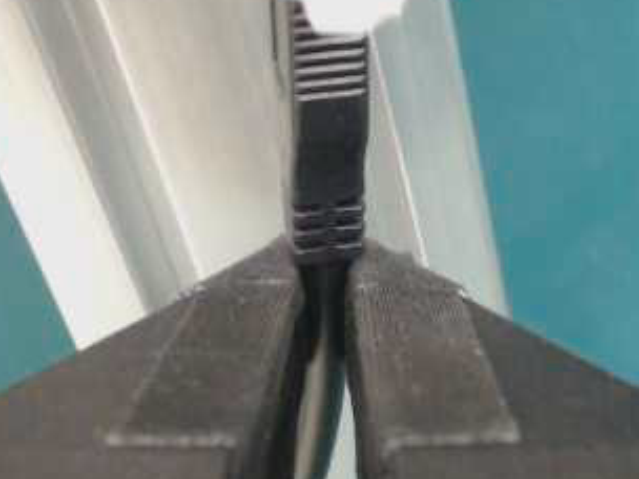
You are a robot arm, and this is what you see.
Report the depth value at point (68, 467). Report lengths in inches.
The camera is 3.4 inches from point (68, 467).

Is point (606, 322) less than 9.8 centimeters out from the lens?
No

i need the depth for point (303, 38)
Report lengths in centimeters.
Maybe 11.9 centimeters.

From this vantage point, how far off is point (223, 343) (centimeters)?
Its depth is about 11.4 centimeters.

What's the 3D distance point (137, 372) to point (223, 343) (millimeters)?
approx 11 millimeters

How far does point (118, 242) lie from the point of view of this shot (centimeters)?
Point (118, 242) sits about 18.6 centimeters away.

